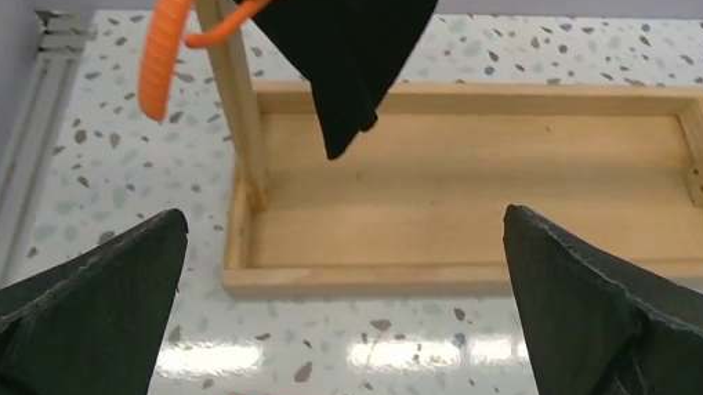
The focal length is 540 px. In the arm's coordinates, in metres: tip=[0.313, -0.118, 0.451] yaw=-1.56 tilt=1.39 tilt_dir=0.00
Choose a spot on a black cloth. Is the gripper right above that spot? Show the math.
Black cloth: at (347, 25)
Spot straight below the gripper: (340, 387)
Gap right in the image ≈ -0.002 m
Gap up in the image ≈ 0.168 m
Image right, in the arm's axes = (cos(yaw), sin(yaw)) = (cos(-1.56), sin(-1.56)) = (0.011, -1.000)
Image up, in the arm's axes = (-sin(yaw), cos(yaw)) = (1.000, 0.011)
Move = gap right · image right + gap up · image up = -0.002 · (0.011, -1.000) + 0.168 · (1.000, 0.011) = (0.168, 0.004) m
Goal = tip + move = (0.313, -0.118) + (0.168, 0.004) = (0.481, -0.114) m
Distance to move = √(0.168² + 0.004²) = 0.168 m
Lined up (within 0.02 m)? 0.168 ≥ 0.02, so no
